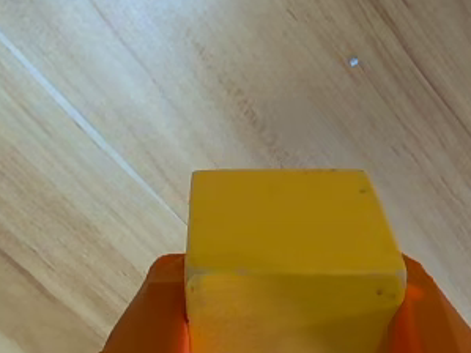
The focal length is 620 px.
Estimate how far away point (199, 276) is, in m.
0.114
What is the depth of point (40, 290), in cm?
23.8
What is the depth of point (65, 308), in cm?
24.3
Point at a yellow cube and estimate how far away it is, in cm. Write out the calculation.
Position in the image: (296, 279)
Edges: (188, 296), (402, 296)
Size in the image = 402 - 188 = 214 px
Actual size ≈ 4.1 cm
Distance = focal length · actual size / size in the image = 620 · 4.1 / 214 = 11.9 cm
